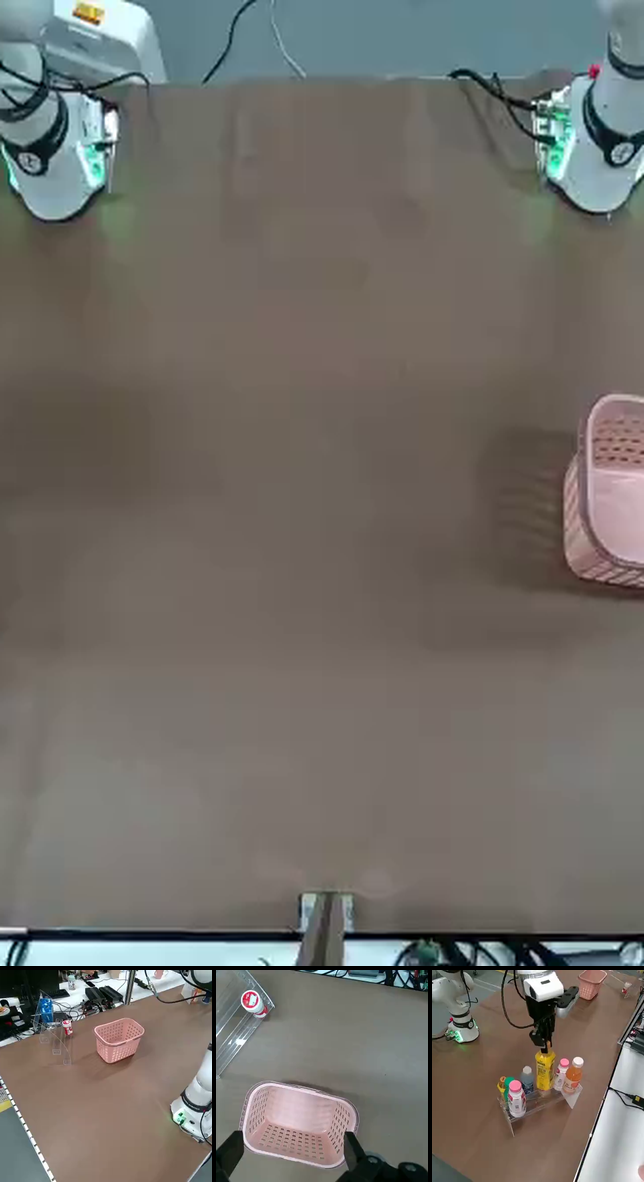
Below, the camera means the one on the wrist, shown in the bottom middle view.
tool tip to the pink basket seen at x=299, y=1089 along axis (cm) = 28.6
